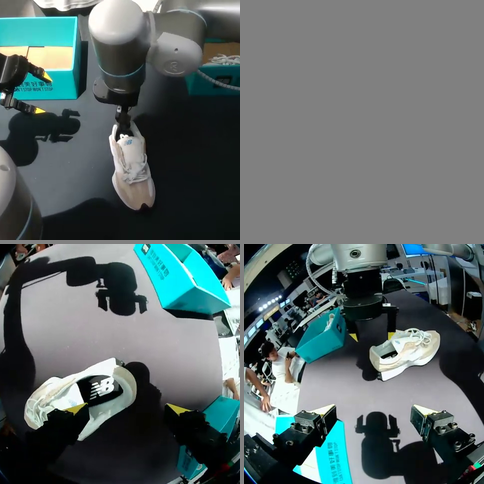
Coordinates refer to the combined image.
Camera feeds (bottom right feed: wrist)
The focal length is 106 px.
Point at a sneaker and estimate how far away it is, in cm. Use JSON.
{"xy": [405, 351], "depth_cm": 30.0}
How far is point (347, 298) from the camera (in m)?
0.160
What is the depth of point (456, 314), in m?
1.485
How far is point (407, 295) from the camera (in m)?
0.751
